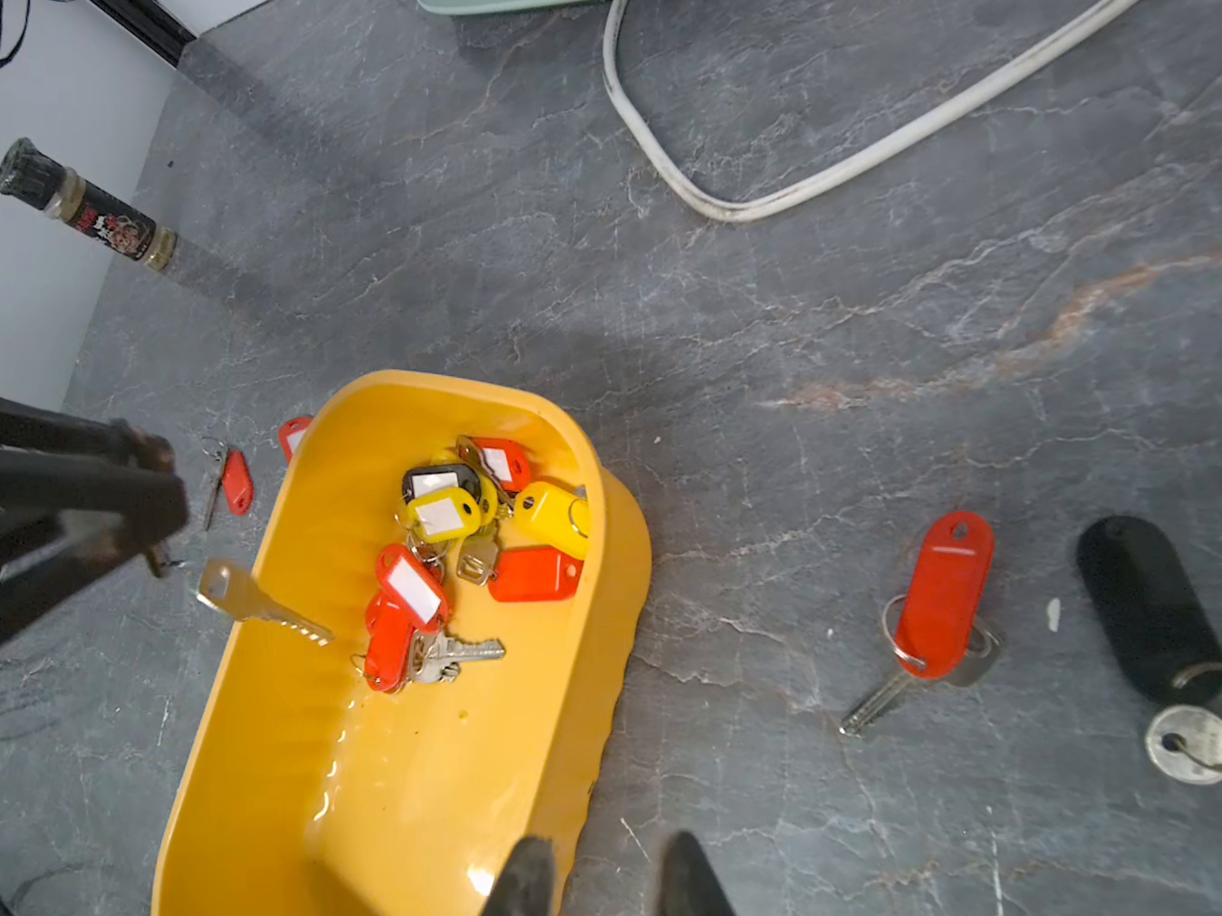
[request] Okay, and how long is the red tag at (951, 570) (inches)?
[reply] 1.9in
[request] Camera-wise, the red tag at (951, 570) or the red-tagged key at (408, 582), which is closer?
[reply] the red tag
